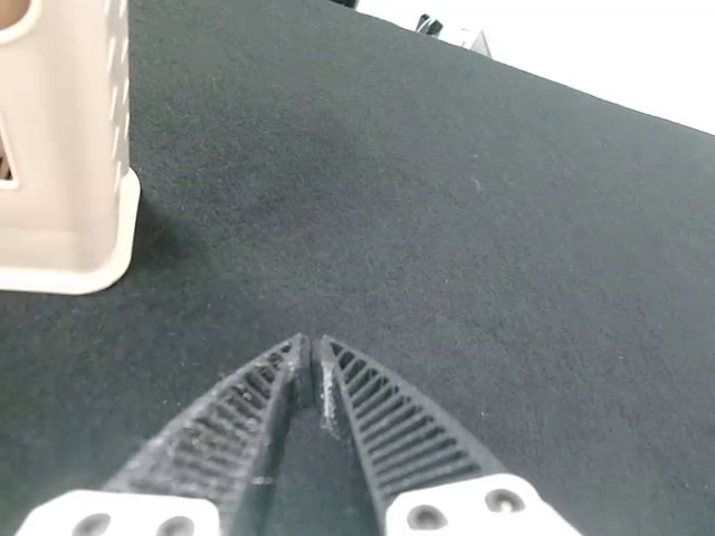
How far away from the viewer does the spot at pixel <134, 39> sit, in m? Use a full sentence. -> Measured from the camera, the spot at pixel <134, 39> is 0.271 m away.
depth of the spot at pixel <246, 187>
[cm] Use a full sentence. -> The range from the camera to the spot at pixel <246, 187> is 23.7 cm.
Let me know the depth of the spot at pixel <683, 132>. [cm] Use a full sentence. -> The spot at pixel <683, 132> lies at roughly 39.7 cm from the camera.
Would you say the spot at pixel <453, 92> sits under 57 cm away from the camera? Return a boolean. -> true
